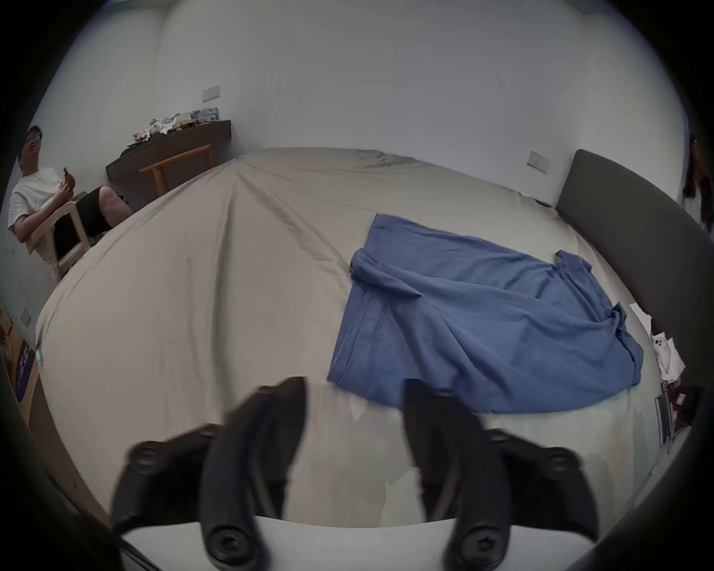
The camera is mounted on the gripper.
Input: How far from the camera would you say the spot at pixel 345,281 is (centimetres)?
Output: 26.1 cm
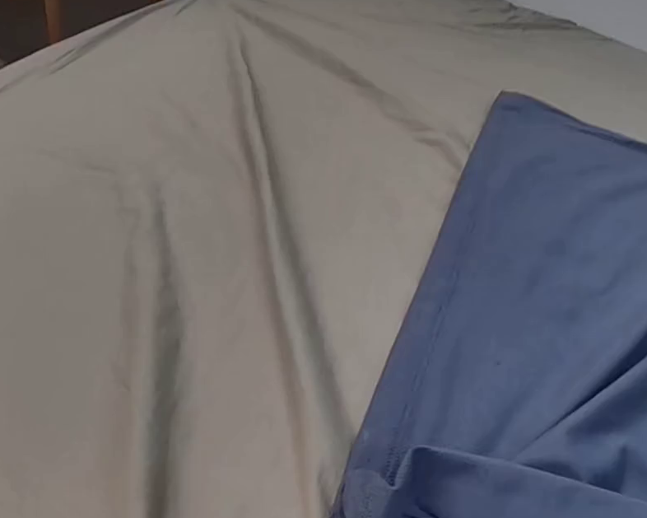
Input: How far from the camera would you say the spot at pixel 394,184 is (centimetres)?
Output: 34.1 cm
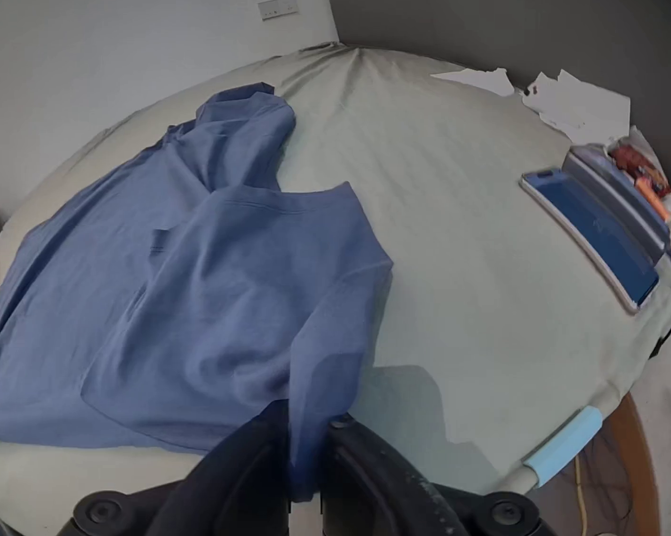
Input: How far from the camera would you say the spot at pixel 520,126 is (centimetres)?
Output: 28.8 cm
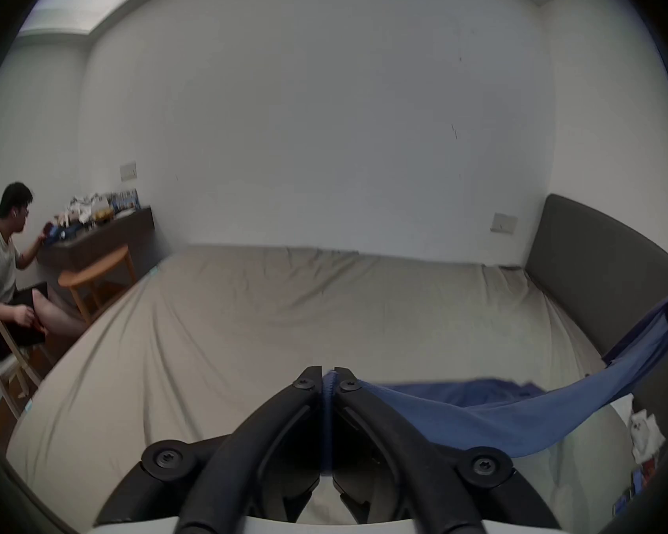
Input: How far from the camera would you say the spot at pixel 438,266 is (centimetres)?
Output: 102.4 cm
